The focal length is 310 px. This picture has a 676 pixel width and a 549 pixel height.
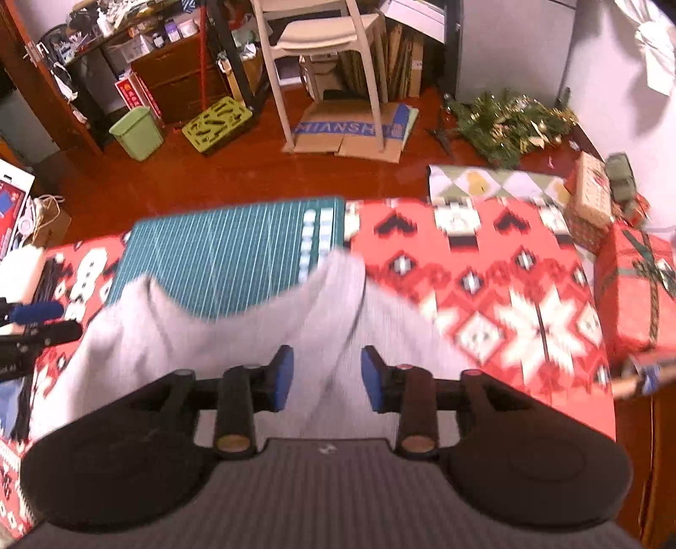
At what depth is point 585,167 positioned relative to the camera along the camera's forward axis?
2.250ft

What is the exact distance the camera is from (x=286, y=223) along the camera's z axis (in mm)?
344

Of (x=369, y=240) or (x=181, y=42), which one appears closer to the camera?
(x=369, y=240)

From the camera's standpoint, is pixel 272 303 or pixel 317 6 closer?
pixel 272 303

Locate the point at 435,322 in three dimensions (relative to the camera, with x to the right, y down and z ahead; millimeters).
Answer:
(93, 39, 265)

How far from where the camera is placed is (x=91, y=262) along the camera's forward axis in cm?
38.0

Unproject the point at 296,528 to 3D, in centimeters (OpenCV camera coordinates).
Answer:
(-0.5, 3.7, 3.6)

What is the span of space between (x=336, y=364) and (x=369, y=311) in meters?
0.053

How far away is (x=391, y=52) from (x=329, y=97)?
1.276 feet

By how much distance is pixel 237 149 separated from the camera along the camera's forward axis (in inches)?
50.25

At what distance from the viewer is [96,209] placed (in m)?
1.328

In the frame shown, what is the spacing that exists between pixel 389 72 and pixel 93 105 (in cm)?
189.3

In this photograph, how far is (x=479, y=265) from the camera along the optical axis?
28.3cm

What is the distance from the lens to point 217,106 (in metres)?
1.349

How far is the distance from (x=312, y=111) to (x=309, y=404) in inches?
53.57

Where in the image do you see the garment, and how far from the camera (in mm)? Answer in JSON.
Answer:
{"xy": [237, 338], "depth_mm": 269}

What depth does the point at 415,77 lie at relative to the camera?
3.867 ft
